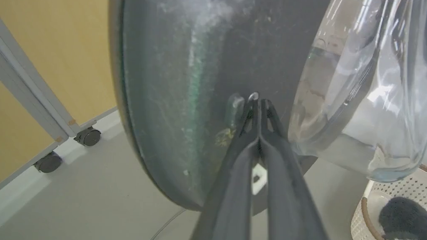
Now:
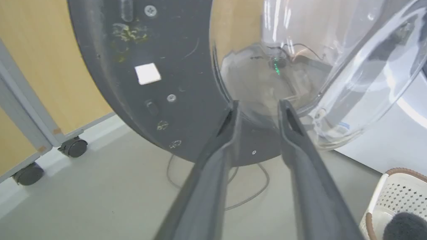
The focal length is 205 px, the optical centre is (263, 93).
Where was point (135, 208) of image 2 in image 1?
[148, 192]
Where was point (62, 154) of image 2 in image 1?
[78, 143]
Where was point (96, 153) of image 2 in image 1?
[109, 142]
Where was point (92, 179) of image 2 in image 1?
[108, 166]
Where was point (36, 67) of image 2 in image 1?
[47, 63]
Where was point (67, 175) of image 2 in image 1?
[84, 162]
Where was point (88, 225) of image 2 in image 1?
[107, 208]
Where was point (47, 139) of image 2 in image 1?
[63, 130]
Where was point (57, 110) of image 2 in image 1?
[71, 103]
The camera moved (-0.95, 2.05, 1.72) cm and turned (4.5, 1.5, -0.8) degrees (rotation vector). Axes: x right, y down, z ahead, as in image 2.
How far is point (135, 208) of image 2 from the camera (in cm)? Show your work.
Same point in image 1: (148, 192)
Lens distortion: small
Without the rotation = (148, 192) rotated by (-4.5, -1.5, 0.8) degrees = (134, 213)
Disparity in y = 213 - 208 = 5 px, too small to triangulate
Depth ≈ 53.9 cm
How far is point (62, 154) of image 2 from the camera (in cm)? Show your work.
Same point in image 1: (78, 143)
Lens distortion: too large to triangulate
Depth ≈ 69.6 cm
